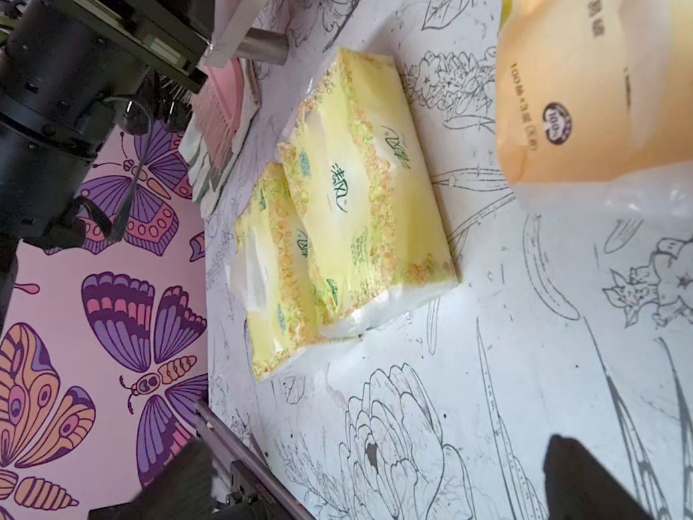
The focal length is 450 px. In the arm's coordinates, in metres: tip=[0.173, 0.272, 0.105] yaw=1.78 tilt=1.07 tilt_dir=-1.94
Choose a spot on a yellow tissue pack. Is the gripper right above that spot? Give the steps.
Yellow tissue pack: pixel (352, 155)
Where the gripper would land: (633, 383)
Gap right in the picture ≈ -0.119 m
Gap up in the picture ≈ 0.083 m
Picture right, in the arm's axes = (cos(yaw), sin(yaw)) = (cos(1.78), sin(1.78)) = (-0.208, 0.978)
Picture up, in the arm's axes = (-sin(yaw), cos(yaw)) = (-0.978, -0.208)
Move = gap right × picture right + gap up × picture up = -0.119 × (-0.208, 0.978) + 0.083 × (-0.978, -0.208) = (-0.056, -0.134) m
New position = tip + move = (0.173, 0.272) + (-0.056, -0.134) = (0.117, 0.138) m
Length of the move = √((-0.056)² + (-0.134)²) = 0.145 m
Lined up (within 0.02 m)? 0.145 ≥ 0.02, so no
